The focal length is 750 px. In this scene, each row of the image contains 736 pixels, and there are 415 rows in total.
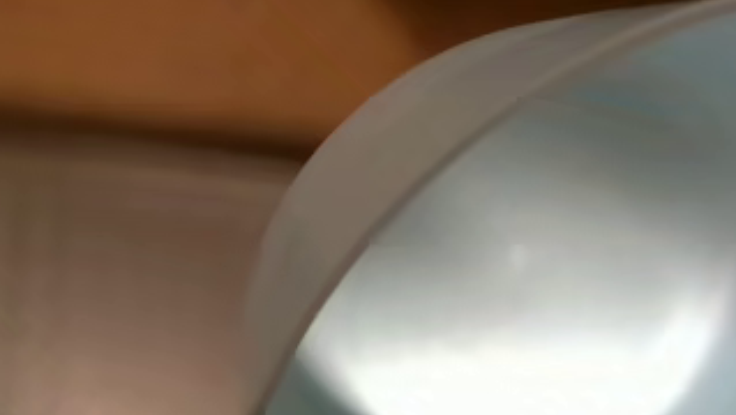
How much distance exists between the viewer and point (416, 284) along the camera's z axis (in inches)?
5.53

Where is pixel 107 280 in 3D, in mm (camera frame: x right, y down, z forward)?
(-104, 29, 285)

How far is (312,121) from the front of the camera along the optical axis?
0.29 meters

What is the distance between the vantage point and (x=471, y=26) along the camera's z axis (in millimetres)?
301

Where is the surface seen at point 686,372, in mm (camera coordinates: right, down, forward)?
(59, 32, 157)

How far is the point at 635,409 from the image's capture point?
158 millimetres

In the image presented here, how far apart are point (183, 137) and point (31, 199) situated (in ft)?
0.21

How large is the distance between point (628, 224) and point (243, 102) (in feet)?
0.58

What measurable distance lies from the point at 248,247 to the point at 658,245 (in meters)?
0.17

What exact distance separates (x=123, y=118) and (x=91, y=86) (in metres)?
0.02

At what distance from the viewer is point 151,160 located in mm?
284

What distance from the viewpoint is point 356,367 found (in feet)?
0.46

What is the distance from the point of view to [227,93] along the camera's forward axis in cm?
29.0

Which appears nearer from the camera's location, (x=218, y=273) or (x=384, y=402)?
(x=384, y=402)

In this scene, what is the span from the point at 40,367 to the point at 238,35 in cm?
15.6

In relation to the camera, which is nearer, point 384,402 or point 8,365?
point 384,402

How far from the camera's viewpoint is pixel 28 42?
10.88 inches

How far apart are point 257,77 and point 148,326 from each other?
0.11 meters

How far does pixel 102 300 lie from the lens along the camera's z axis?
28.6cm

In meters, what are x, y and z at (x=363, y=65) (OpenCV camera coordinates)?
(-0.003, -0.055, 0.297)
